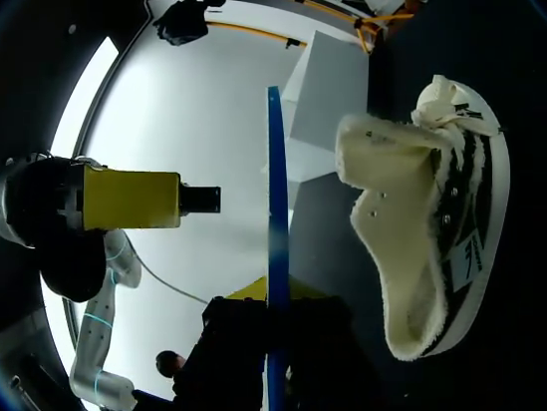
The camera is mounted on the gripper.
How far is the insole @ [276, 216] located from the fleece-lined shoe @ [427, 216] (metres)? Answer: around 0.08 m
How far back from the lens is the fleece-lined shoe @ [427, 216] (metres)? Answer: around 0.09 m
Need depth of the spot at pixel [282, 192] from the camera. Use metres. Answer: around 0.09 m
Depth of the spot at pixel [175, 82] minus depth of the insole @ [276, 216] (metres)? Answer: around 1.34 m
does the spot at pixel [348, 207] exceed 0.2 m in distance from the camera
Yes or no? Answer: yes
